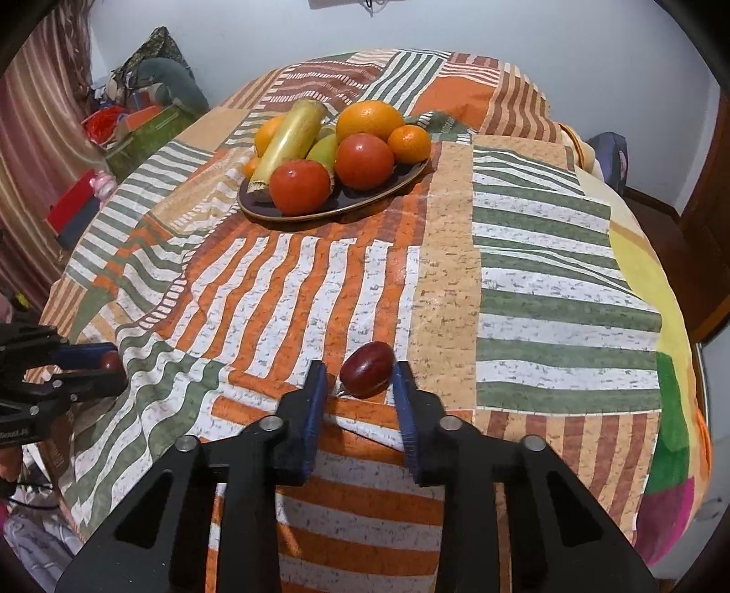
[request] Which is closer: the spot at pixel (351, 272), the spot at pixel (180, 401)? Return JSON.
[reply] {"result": "spot at pixel (180, 401)"}
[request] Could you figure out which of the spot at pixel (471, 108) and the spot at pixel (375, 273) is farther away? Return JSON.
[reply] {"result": "spot at pixel (471, 108)"}
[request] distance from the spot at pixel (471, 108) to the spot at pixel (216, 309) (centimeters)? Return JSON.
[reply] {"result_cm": 40.2}
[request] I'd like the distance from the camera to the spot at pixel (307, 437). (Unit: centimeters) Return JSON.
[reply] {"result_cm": 7.5}
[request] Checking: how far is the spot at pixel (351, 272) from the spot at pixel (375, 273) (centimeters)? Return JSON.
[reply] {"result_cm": 1.5}
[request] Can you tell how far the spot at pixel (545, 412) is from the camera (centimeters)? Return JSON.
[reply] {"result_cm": 10.7}
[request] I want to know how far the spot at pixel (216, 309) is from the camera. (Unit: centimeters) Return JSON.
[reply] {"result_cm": 16.6}
